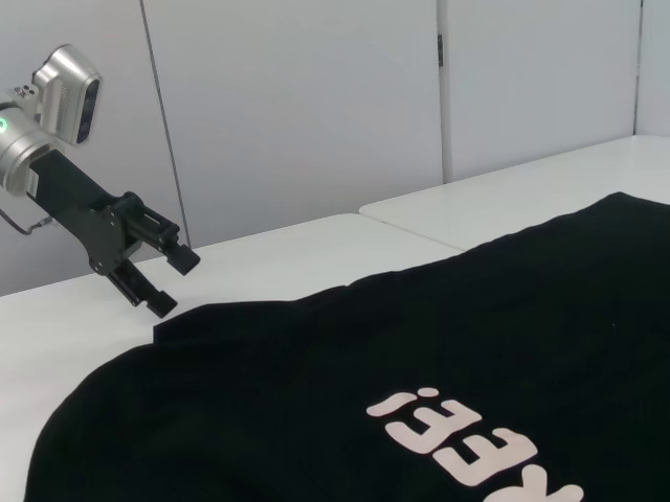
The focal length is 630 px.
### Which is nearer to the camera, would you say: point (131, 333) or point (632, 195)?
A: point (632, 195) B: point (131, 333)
B

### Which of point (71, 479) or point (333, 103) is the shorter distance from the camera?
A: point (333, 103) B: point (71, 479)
B

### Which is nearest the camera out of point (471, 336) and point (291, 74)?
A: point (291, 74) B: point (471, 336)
B

